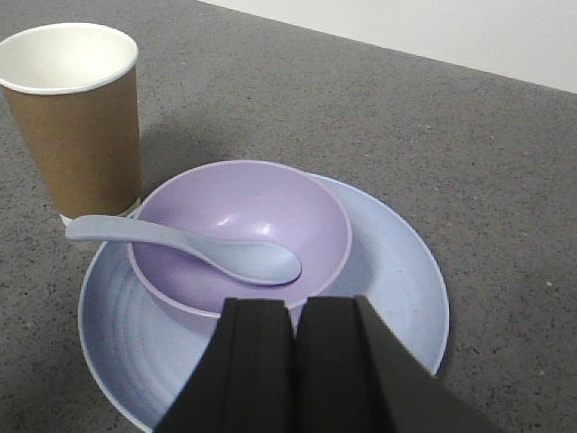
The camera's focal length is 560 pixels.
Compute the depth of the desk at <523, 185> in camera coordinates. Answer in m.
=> That's 0.489 m.
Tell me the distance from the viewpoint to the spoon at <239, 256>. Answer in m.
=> Approximately 0.396 m.
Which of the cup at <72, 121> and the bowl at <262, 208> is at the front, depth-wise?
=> The cup sits closer.
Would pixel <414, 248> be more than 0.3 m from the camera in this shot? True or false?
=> true
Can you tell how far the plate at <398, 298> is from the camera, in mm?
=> About 375 mm from the camera.
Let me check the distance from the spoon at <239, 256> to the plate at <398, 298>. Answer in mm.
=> 111 mm
